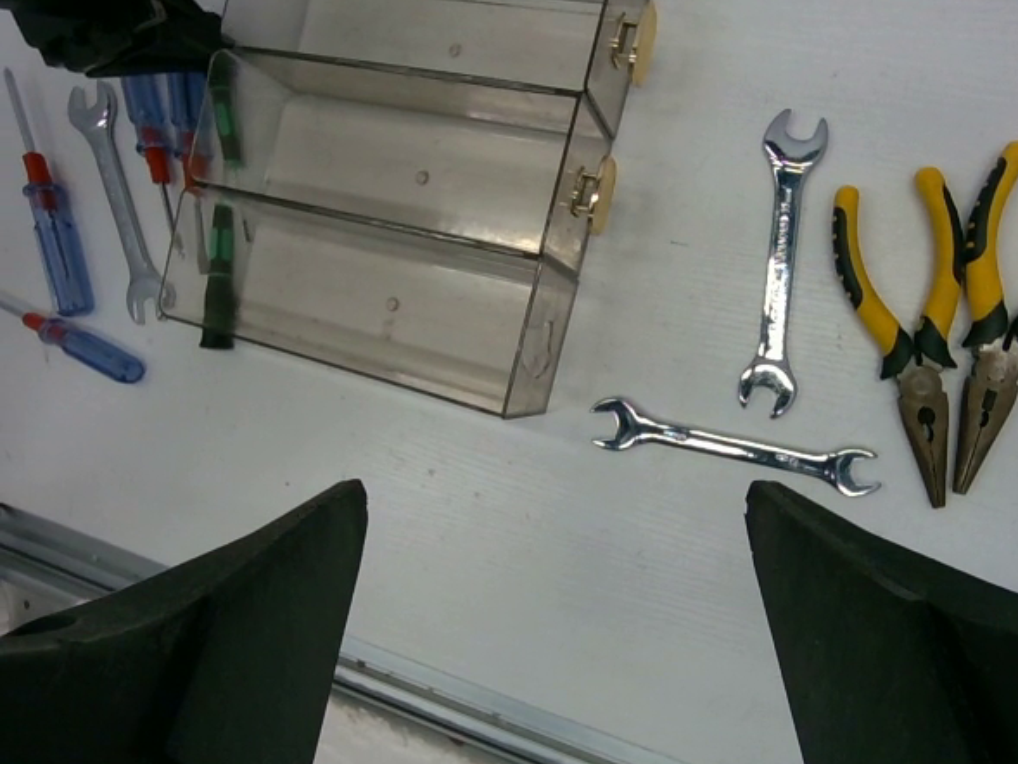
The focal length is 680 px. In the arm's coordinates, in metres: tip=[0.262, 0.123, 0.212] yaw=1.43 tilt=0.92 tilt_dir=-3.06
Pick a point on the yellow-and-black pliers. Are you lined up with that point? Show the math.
Yellow-and-black pliers: pixel (916, 360)
Where the gripper would land if lowered straight down: (676, 451)
Gap right in the picture ≈ 0.116 m
Gap up in the picture ≈ 0.043 m
Picture right, in the arm's axes = (cos(yaw), sin(yaw)) = (cos(1.43), sin(1.43)) = (0.140, 0.990)
Picture up, in the arm's axes = (-sin(yaw), cos(yaw)) = (-0.990, 0.140)
Move = gap right × picture right + gap up × picture up = 0.116 × (0.140, 0.990) + 0.043 × (-0.990, 0.140) = (-0.026, 0.121) m
Target = tip + move = (0.262, 0.123) + (-0.026, 0.121) = (0.236, 0.244) m
Distance to move = √((-0.026)² + 0.121²) = 0.124 m
Lined up (within 0.02 m)? 0.124 ≥ 0.02, so no
